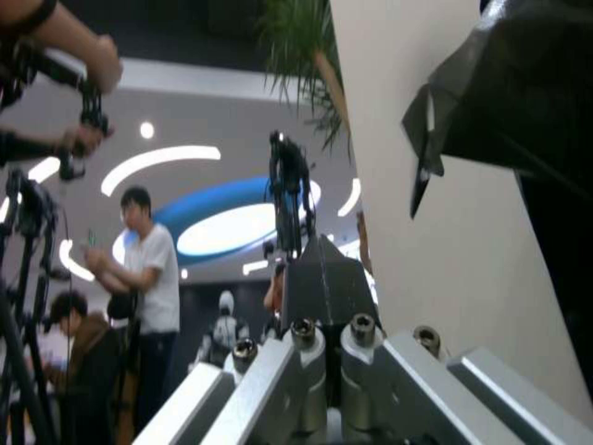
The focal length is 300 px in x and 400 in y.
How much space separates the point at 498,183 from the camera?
0.392m

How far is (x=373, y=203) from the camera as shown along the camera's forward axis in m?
0.709

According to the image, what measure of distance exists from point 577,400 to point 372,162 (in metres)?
0.471

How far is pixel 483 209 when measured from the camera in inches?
16.34

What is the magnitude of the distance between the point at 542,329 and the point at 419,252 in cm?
22.2

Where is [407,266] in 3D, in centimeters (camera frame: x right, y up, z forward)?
(22.2, -6.2, 59.1)

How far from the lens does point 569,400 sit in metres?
0.323

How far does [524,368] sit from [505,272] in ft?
0.295

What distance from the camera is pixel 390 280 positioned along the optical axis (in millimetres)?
656

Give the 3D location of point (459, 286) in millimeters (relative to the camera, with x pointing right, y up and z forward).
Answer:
(256, -72, 465)

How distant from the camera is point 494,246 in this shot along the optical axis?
15.83 inches

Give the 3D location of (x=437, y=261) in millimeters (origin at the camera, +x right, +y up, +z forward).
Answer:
(242, -48, 512)

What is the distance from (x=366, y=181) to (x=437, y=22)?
302 millimetres

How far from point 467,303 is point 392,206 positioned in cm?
22.3

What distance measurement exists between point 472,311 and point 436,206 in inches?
5.47

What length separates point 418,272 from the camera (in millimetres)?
560

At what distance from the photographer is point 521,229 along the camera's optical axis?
0.366m

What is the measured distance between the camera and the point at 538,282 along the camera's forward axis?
348mm
